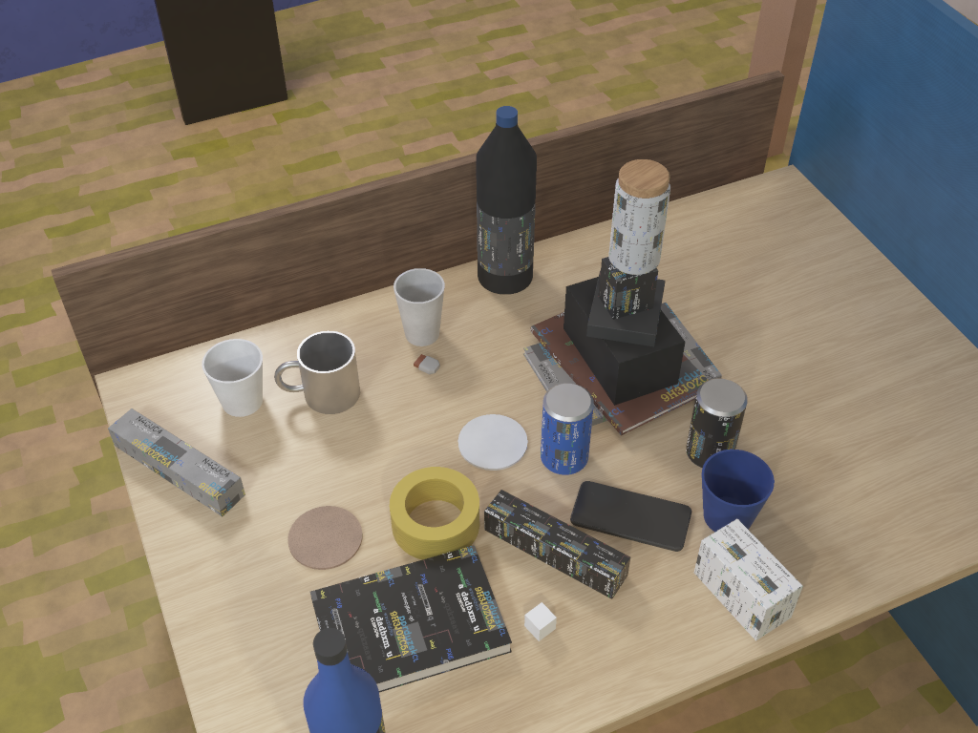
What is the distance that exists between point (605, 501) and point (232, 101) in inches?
83.77

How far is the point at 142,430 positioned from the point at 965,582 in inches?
53.09

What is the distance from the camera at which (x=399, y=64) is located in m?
3.44

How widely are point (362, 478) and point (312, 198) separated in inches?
18.69

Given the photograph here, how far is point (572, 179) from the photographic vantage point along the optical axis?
196.4 centimetres

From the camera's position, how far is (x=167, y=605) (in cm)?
143.7

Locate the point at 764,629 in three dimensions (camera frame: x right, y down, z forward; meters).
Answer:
(0.332, 0.317, 1.391)

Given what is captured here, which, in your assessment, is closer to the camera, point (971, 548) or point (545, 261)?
point (971, 548)

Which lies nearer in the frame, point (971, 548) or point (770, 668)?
point (971, 548)

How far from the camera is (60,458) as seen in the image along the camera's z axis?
244.1cm

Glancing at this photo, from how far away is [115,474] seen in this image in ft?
7.91

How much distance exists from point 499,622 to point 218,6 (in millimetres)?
2180

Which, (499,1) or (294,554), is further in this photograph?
(499,1)

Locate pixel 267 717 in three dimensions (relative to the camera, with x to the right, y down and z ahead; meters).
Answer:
(-0.256, 0.406, 1.338)

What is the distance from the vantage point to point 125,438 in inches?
61.62

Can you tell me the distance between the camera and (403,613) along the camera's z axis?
1403 mm

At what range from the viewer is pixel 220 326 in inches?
73.34
